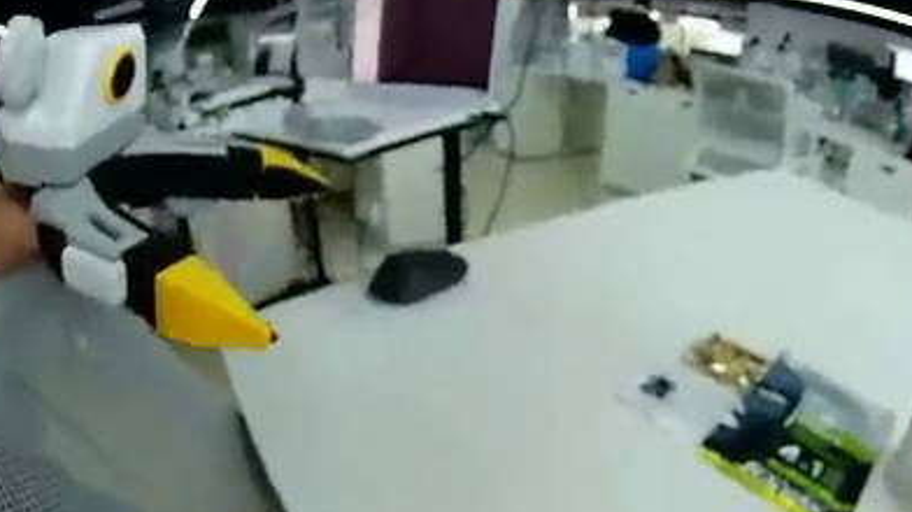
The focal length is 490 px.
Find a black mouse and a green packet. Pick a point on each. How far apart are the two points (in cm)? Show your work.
Black mouse: pixel (412, 275), depth ≈ 45.8 cm
Green packet: pixel (801, 441), depth ≈ 29.9 cm
Difference in the image plane ≈ 32.4 cm
Depth difference = 45.8 − 29.9 = 15.9 cm
Total distance = √(difference in the image plane² + depth difference²) = √(32.4² + 15.9²) = 36.1 cm
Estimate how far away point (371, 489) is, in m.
0.271
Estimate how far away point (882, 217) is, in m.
0.806
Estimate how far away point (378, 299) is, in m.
0.454
